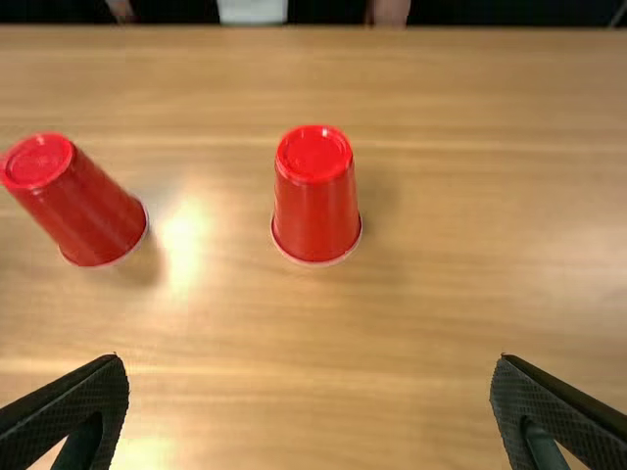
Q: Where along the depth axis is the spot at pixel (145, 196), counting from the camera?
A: 43.5 centimeters
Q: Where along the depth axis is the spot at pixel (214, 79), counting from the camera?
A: 52.8 centimeters
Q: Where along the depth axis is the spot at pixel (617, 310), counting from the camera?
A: 35.1 centimeters
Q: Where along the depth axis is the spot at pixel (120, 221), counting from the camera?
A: 37.9 centimeters
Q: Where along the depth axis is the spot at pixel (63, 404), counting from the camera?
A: 7.1 centimeters
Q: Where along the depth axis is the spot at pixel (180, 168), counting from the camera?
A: 45.3 centimeters
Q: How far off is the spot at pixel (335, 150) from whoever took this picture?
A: 31.0 centimeters
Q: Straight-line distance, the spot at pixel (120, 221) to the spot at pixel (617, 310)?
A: 48.5 centimeters
